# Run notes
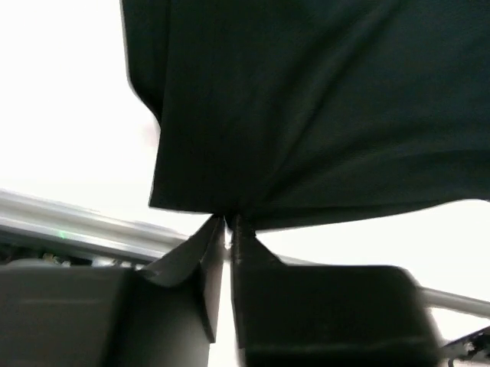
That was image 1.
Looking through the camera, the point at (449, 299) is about 0.341 meters away.
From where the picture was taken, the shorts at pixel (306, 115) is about 0.172 meters away.
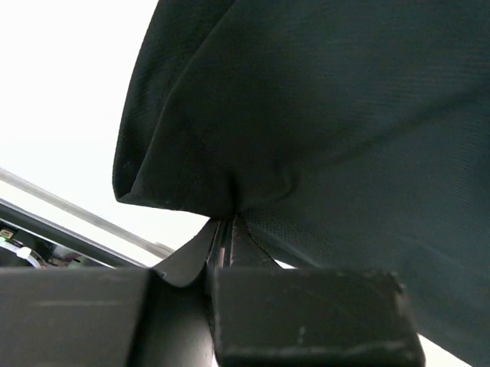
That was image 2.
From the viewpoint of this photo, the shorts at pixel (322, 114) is 0.116 meters away.
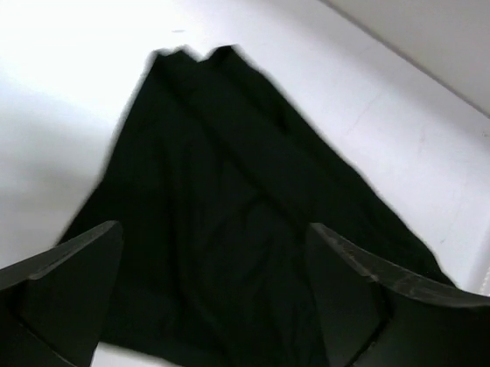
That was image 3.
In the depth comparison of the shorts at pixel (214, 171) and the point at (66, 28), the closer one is the point at (66, 28).
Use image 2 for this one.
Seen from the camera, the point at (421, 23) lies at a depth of 0.091 meters.
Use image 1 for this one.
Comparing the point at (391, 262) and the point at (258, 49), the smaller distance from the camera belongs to the point at (258, 49).
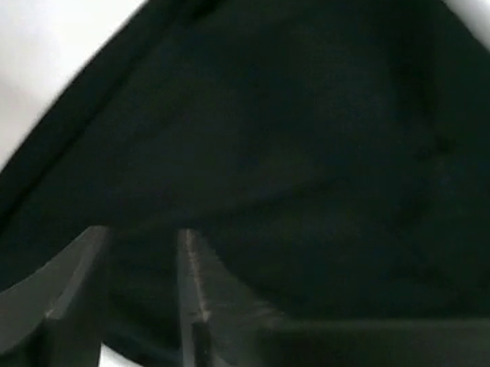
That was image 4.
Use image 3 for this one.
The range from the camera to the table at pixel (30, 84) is 0.226 meters.
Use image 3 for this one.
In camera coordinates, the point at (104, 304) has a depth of 0.127 meters.
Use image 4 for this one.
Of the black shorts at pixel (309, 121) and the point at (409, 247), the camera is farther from the point at (409, 247).
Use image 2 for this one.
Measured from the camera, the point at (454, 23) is 0.089 meters away.
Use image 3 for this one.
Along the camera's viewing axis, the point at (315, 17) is 0.320 meters out.
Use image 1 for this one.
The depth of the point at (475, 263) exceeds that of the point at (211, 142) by 0.109 meters.
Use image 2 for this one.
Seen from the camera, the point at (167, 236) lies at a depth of 0.210 meters.
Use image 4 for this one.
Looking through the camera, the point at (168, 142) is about 0.271 meters away.
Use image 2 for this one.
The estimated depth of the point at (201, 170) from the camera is 0.140 meters.
